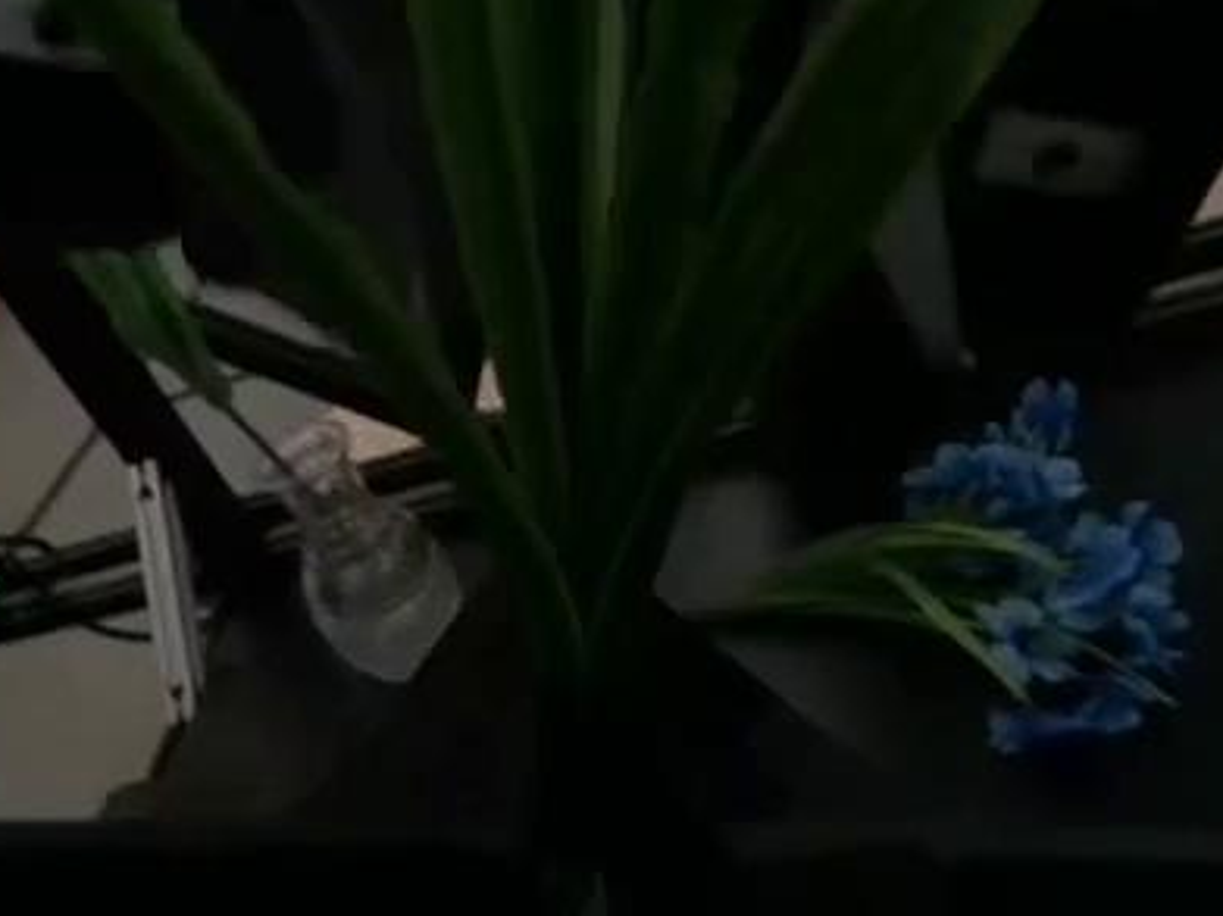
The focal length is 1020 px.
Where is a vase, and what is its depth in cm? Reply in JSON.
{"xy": [383, 592], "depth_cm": 48.5}
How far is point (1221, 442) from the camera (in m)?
0.427
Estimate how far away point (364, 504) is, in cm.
48.2
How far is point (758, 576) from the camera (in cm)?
46.5
